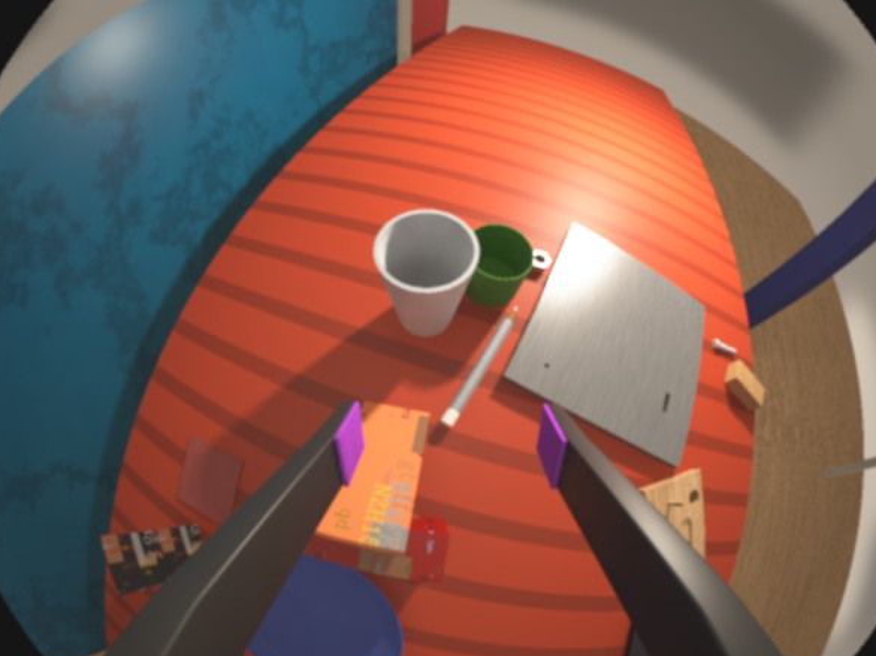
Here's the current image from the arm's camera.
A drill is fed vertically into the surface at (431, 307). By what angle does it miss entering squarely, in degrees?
84 degrees
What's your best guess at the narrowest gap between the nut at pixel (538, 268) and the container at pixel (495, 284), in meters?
0.020 m
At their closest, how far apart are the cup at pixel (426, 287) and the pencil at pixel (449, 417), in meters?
0.037 m
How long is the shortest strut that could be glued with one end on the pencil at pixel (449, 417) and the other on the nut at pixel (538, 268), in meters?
0.050 m
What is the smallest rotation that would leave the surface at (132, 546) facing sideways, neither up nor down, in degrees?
0 degrees
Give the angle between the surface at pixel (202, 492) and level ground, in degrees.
0 degrees
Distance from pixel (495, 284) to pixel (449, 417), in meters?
0.111 m
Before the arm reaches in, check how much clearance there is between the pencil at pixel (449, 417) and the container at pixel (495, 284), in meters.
0.008 m
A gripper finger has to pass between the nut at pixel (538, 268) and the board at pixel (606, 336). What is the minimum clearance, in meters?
0.005 m
